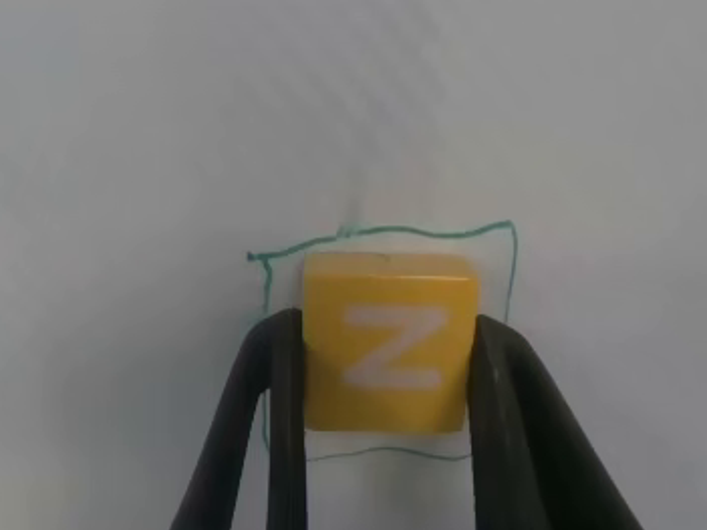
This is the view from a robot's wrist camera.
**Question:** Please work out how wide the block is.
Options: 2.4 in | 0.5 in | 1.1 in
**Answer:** 1.1 in

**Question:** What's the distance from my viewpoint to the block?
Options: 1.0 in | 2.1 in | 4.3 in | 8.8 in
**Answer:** 4.3 in

